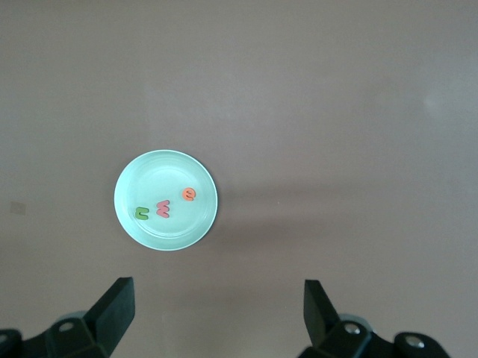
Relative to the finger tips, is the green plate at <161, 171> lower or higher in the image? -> higher
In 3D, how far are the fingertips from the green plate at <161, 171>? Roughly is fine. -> approximately 44cm
